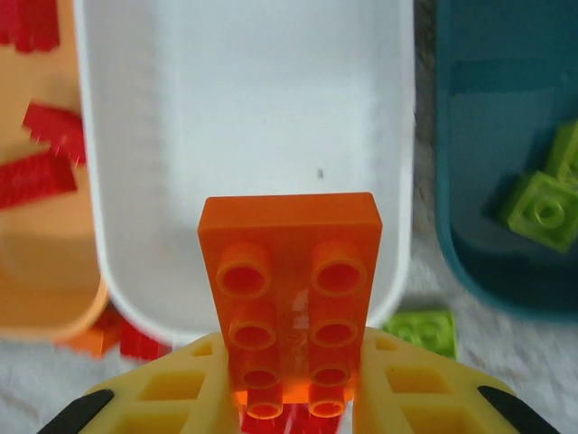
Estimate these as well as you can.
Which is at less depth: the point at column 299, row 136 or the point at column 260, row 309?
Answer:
point at column 260, row 309
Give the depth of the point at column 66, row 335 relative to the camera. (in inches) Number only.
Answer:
8
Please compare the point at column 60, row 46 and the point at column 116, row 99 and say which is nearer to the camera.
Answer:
point at column 116, row 99
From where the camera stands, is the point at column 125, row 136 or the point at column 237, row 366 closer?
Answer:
point at column 237, row 366
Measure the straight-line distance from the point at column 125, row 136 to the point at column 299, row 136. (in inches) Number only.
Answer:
4
